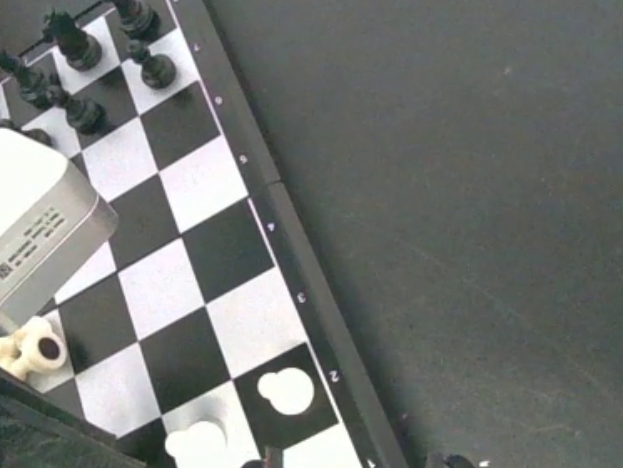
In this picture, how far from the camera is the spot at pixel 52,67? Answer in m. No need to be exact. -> About 0.32 meters.
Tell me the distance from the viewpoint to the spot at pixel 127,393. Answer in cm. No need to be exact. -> Estimated at 25 centimeters.
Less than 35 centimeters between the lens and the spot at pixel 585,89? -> Yes.
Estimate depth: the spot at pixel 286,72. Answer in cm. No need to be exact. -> Maybe 29 centimeters.
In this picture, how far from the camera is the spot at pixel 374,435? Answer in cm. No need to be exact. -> Around 21 centimeters.
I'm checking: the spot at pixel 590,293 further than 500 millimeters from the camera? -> No.
